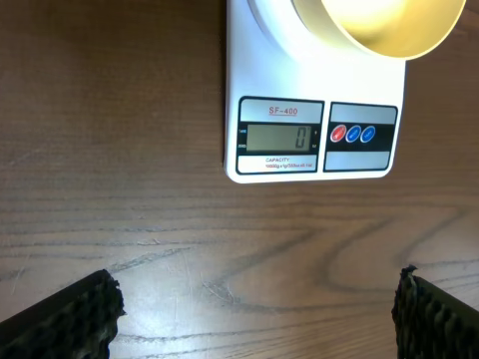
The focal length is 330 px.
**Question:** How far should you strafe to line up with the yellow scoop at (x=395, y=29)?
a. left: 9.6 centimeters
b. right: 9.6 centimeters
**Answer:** b

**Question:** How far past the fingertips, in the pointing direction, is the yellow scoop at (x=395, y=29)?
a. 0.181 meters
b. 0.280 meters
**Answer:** a

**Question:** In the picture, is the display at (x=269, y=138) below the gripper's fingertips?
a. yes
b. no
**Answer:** b

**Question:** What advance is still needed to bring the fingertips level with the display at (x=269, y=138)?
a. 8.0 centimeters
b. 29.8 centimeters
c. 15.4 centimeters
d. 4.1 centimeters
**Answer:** c

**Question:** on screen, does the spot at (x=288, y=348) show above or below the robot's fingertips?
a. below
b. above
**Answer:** a

